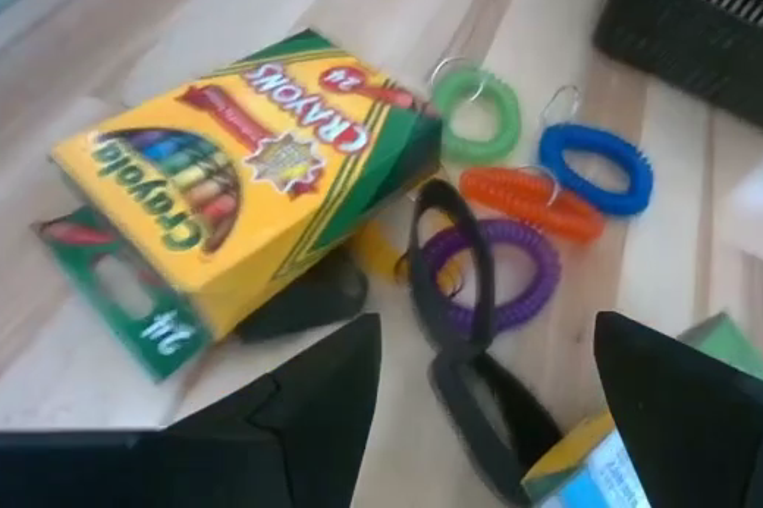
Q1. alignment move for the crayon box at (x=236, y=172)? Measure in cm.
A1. Correction is 7.2cm to the left and 2.9cm up.

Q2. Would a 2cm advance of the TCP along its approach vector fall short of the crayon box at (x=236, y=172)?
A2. Yep.

